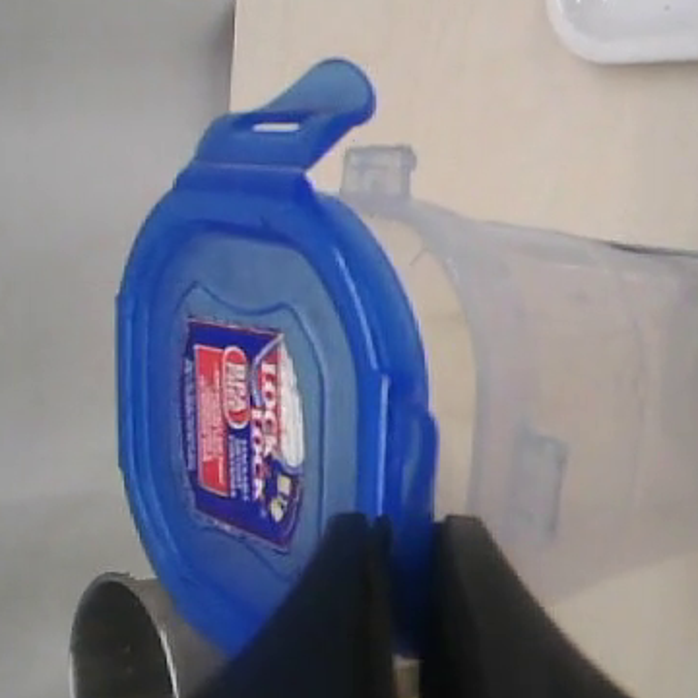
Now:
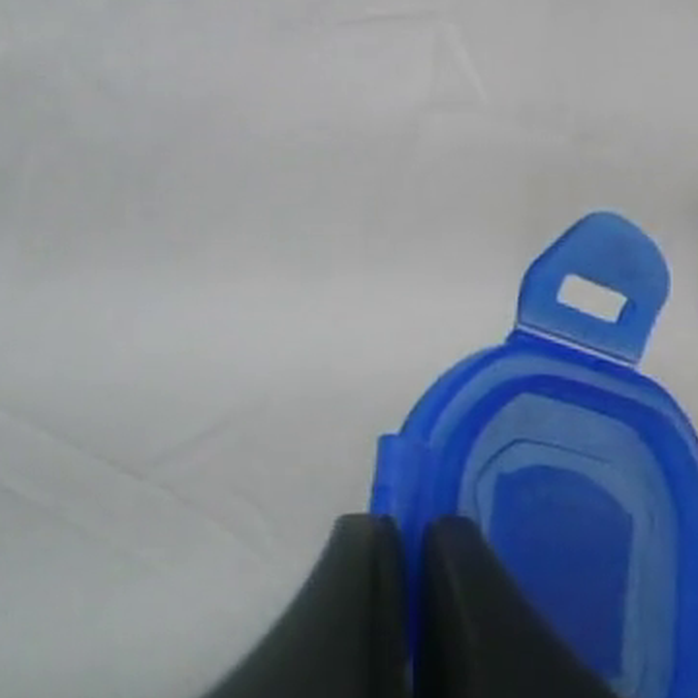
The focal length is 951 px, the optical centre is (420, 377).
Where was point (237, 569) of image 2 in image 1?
out of view
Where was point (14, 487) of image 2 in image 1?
out of view
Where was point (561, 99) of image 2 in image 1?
out of view
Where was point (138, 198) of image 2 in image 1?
out of view
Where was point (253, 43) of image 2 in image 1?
out of view
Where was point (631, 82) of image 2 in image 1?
out of view
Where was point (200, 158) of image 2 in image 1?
out of view
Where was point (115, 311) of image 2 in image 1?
out of view
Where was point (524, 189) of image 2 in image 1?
out of view
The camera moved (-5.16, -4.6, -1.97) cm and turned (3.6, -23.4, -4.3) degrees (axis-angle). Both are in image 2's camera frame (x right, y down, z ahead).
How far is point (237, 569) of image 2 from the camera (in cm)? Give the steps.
In image 1: out of view, so can't triangulate
Estimated depth: about 47.9 cm
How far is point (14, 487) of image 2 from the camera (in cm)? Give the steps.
In image 1: out of view, so can't triangulate
Estimated depth: about 44.6 cm
